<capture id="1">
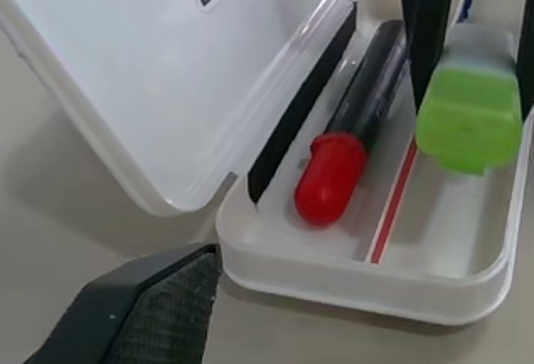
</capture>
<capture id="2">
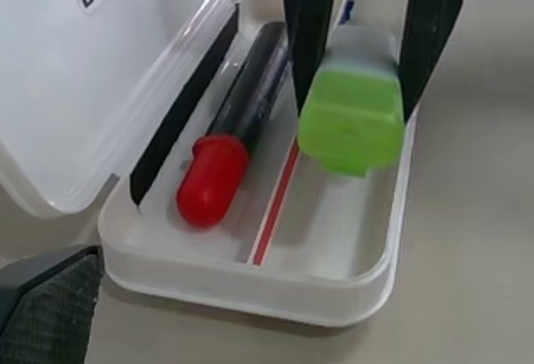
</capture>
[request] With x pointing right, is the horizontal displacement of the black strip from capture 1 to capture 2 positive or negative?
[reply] negative
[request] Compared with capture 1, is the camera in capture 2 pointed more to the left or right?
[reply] right
